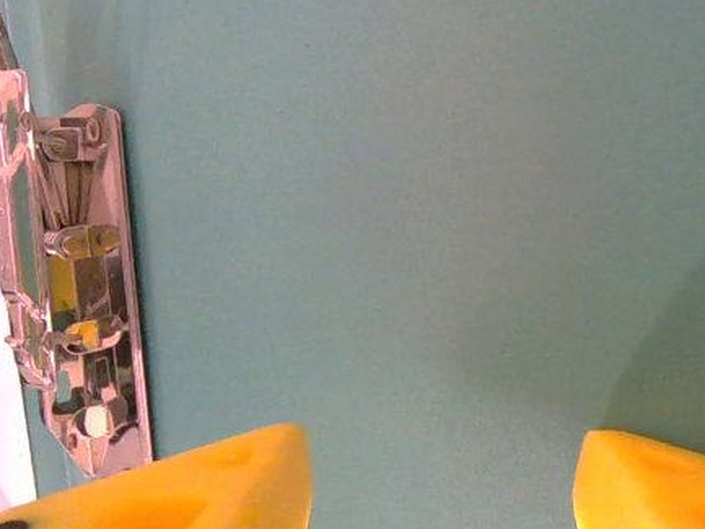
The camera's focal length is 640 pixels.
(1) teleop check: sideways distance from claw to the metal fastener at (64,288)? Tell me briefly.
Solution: Close to 0.090 m to the left.
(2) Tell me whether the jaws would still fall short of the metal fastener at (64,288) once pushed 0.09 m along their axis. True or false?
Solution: False
